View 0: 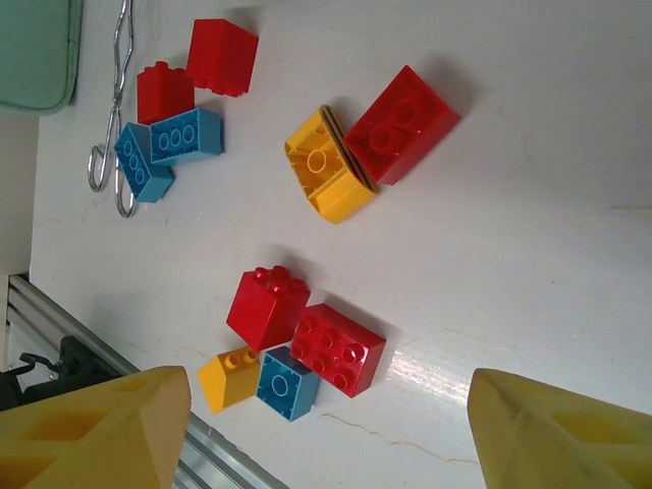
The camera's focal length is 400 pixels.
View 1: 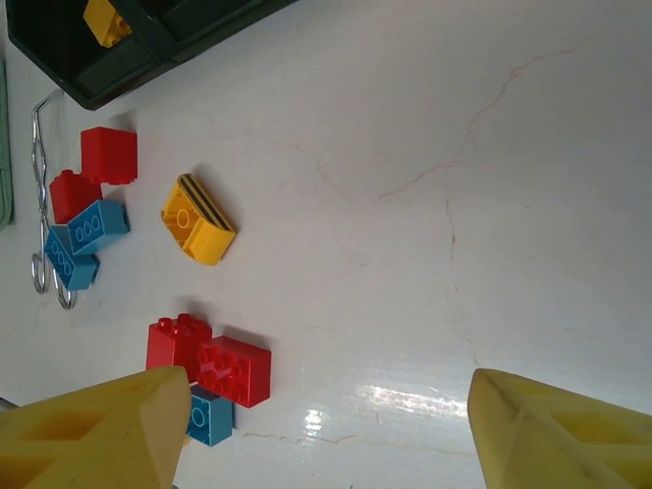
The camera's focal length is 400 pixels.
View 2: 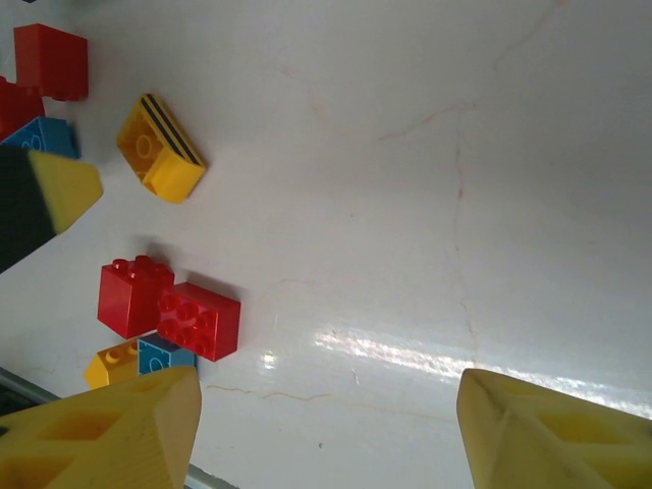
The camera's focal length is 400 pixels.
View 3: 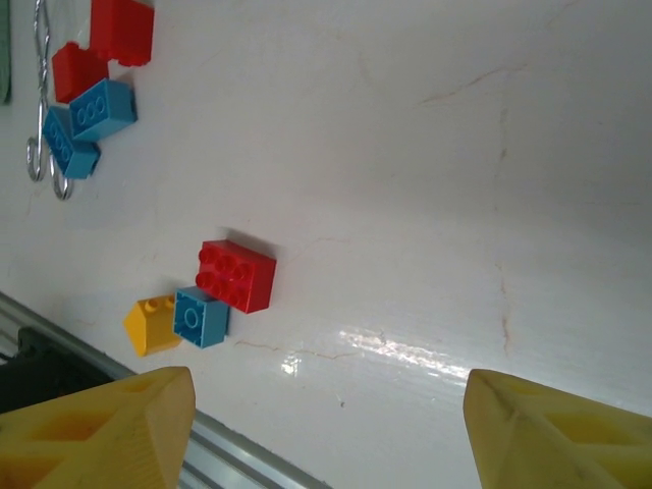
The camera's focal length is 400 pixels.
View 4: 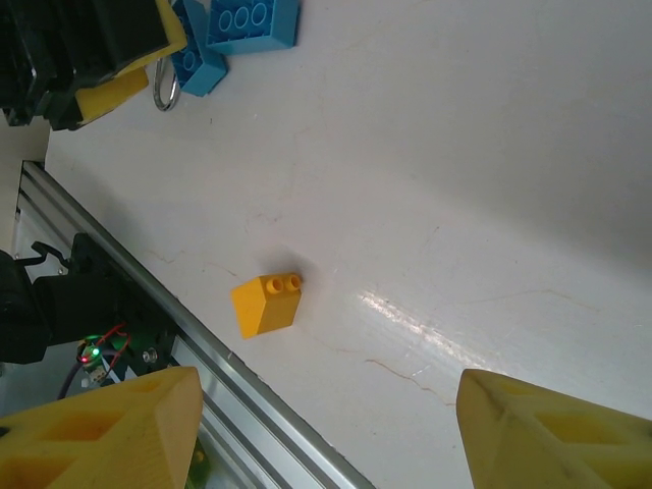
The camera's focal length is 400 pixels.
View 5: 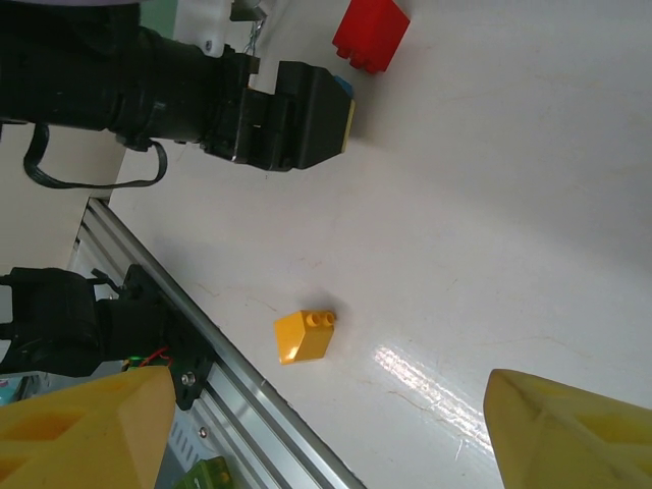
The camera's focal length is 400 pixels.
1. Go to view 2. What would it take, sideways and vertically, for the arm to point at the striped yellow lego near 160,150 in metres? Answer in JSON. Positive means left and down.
{"left_m": 0.098, "down_m": -0.017}
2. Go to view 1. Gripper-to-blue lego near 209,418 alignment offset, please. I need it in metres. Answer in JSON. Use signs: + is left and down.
{"left_m": 0.078, "down_m": 0.148}
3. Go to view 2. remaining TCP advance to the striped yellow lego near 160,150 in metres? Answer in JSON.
{"value_m": 0.161}
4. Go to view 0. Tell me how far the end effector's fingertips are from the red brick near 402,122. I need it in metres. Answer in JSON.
{"value_m": 0.140}
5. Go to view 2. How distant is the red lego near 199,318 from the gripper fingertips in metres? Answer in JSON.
{"value_m": 0.150}
